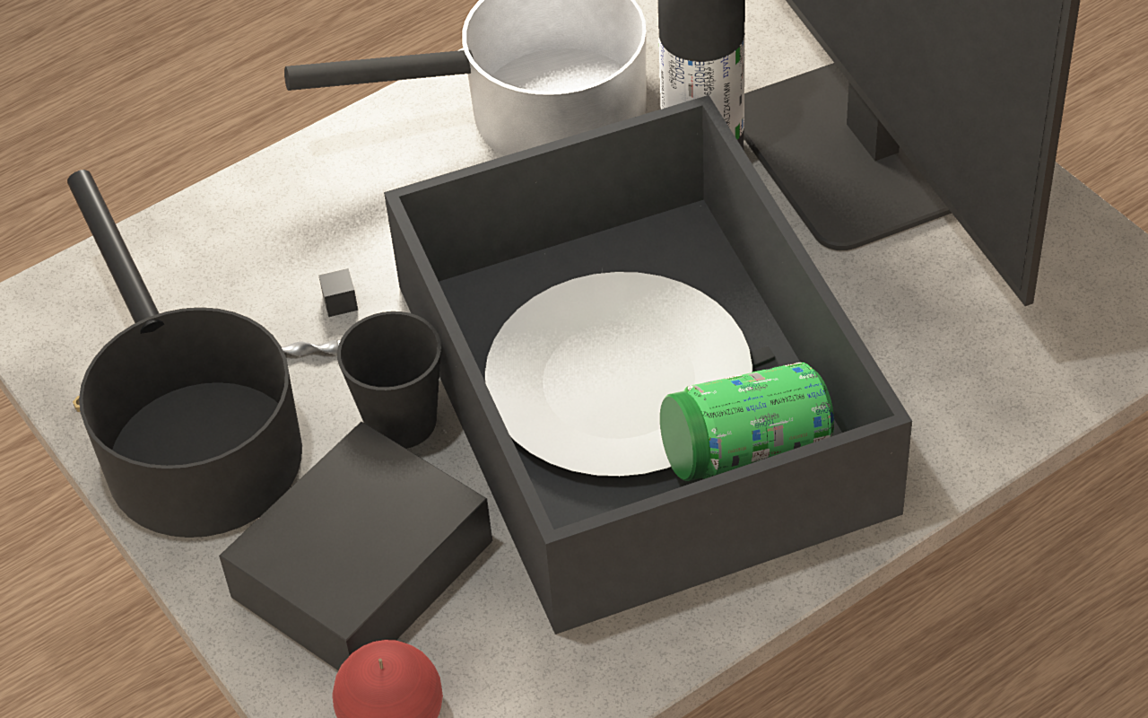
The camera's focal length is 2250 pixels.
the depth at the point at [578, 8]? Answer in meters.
2.16
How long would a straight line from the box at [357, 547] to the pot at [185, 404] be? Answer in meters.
0.26
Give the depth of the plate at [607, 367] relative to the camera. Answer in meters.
1.92
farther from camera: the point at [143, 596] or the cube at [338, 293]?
point at [143, 596]
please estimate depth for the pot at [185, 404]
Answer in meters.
1.92
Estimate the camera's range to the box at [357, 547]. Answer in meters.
1.75
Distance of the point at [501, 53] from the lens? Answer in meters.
2.17
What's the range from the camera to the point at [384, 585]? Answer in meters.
1.72
